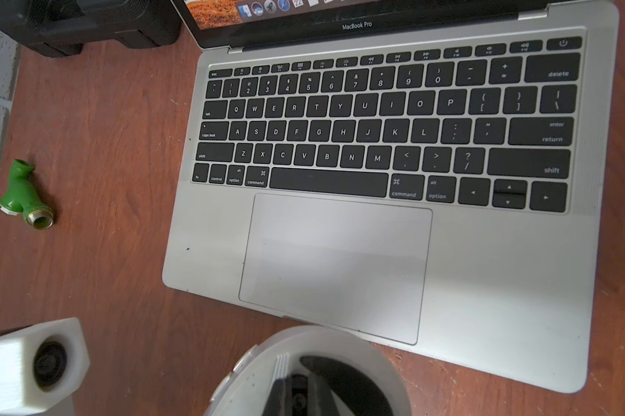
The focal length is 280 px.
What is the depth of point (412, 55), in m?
0.208
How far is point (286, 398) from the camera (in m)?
0.082
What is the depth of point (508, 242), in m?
0.176
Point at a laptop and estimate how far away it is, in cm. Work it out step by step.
Position in the image: (388, 198)
Edge pixels: (177, 186), (601, 190)
Apparent span = √((601 − 177)² + (190 − 186)²) = 424 px
True span ≈ 31.2 cm
Depth = focal length × true span ÷ apparent span = 280 × 31.2 ÷ 424 = 20.6 cm
